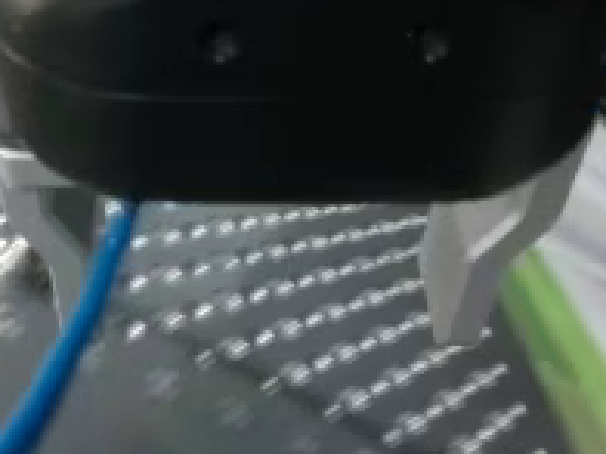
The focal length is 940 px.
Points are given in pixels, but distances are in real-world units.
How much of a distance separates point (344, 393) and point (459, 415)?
1.84 inches

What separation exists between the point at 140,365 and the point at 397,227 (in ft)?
0.605

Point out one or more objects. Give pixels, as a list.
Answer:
- blue cable (47, 381)

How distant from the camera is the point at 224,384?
23.2cm

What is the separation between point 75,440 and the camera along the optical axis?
187 mm

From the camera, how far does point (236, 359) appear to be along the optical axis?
0.797ft

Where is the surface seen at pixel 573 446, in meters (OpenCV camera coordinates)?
(0.088, 0.072, 0.318)

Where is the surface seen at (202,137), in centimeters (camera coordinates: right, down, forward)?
(-0.9, -0.8, 8.7)

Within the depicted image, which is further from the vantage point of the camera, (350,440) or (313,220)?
(313,220)

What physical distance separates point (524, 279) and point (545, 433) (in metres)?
0.116

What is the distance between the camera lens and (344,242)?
0.343m

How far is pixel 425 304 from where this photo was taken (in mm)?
339

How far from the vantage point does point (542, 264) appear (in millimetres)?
453

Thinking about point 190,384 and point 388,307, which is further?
point 388,307

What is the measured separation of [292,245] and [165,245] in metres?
0.061

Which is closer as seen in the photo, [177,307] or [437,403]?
[177,307]

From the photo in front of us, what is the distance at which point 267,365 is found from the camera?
25.0 cm

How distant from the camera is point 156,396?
0.698 feet
